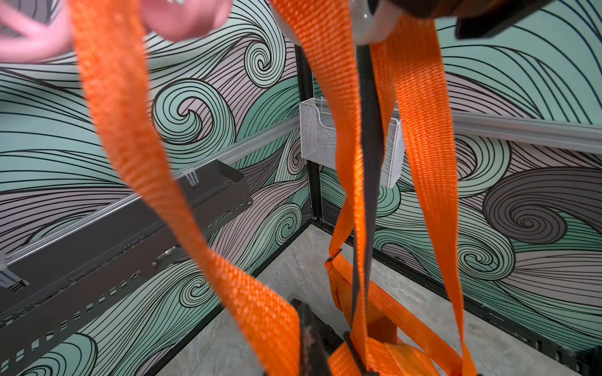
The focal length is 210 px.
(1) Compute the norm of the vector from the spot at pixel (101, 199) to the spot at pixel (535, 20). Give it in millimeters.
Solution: about 746 mm
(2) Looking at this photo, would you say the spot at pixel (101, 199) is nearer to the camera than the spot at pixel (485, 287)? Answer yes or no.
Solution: yes
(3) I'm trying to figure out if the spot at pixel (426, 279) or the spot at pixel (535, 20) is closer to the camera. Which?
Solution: the spot at pixel (535, 20)
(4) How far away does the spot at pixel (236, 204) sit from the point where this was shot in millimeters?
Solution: about 394 mm
